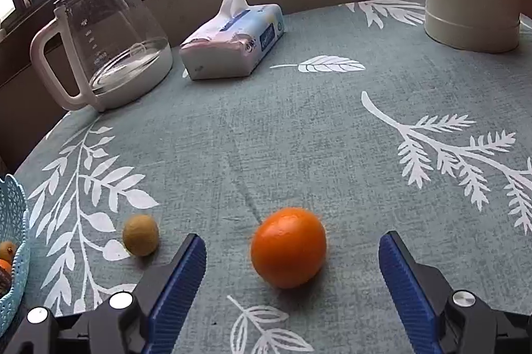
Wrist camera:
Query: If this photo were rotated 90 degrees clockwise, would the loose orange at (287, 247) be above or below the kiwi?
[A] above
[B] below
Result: [B] below
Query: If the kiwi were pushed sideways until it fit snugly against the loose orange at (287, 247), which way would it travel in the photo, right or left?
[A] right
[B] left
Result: [A] right
